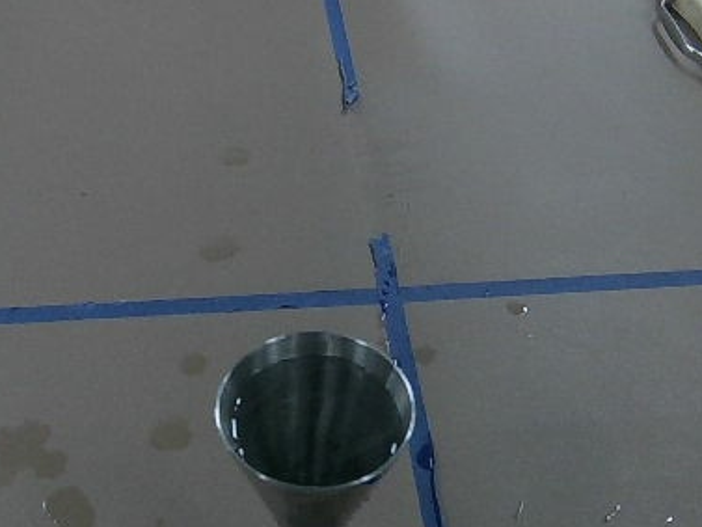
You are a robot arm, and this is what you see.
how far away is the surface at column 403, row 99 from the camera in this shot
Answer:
approximately 513 millimeters
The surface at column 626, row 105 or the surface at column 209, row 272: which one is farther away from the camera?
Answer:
the surface at column 626, row 105
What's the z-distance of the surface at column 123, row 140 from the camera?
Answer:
approximately 474 millimeters
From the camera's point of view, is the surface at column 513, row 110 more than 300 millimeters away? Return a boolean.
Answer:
true
